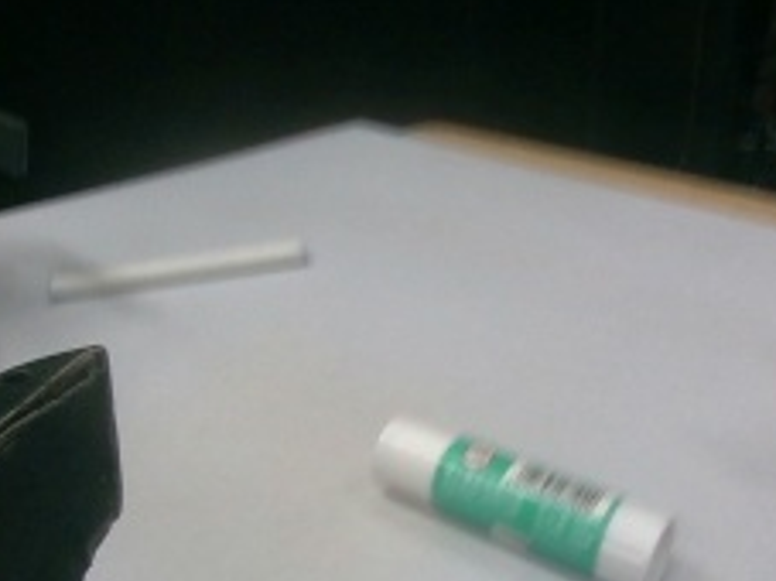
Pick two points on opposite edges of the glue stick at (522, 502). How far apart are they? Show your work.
Real size ≈ 2.7 cm
Opposite edges: (505, 543), (541, 461)
Apparent size = √((541 − 505)² + (543 − 461)²) = 90 px
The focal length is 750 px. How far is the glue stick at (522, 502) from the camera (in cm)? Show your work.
Distance = focal length × real size / apparent size = 750 × 2.7 / 90 = 22.5 cm
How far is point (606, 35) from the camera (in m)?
1.521
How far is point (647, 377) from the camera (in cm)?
31.6
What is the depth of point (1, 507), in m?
0.066
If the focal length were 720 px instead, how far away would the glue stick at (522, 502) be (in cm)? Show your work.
Distance = focal length × real size / apparent size = 720 × 2.7 / 90 = 21.6 cm
